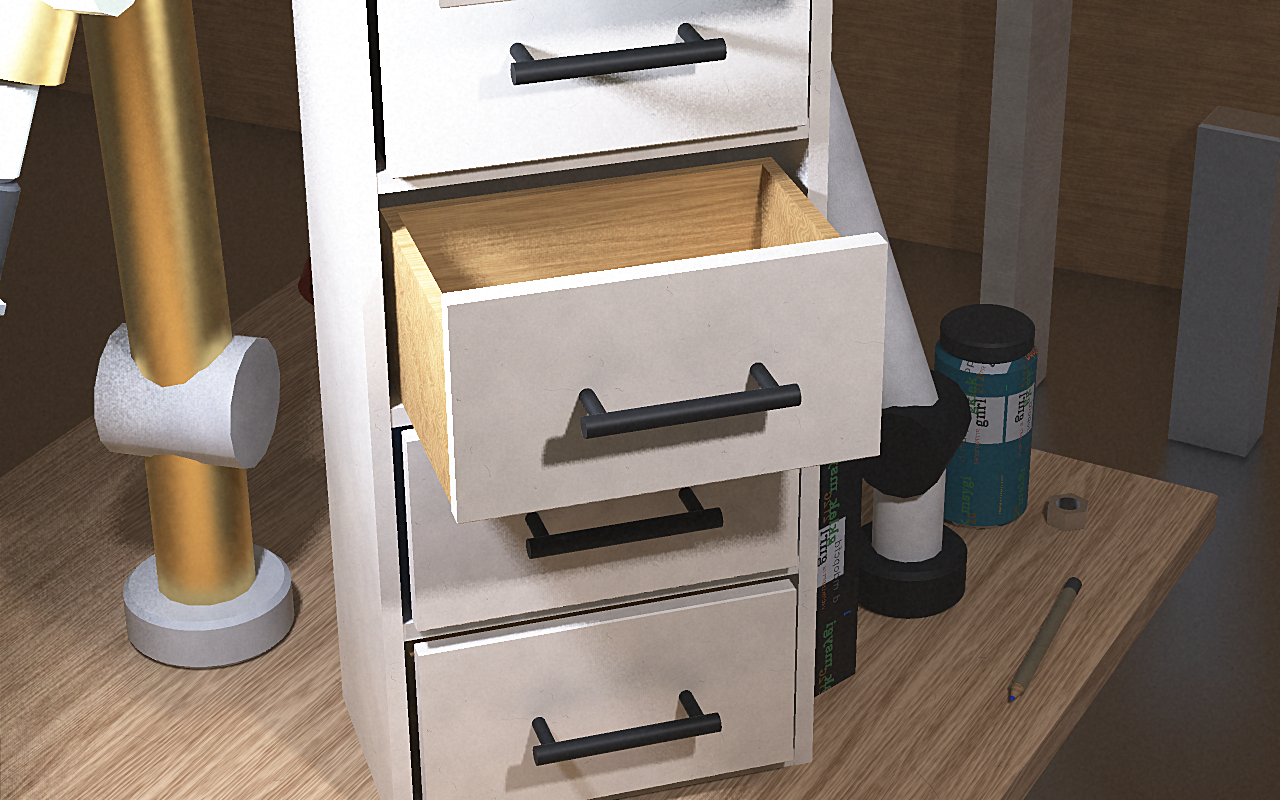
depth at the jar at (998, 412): 1.80m.
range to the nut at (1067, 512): 1.84m.
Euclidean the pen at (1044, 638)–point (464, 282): 0.49m.
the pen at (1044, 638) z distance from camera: 1.72m.
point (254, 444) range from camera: 1.67m.
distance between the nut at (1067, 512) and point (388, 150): 0.67m.
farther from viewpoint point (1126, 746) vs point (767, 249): Point (1126, 746).
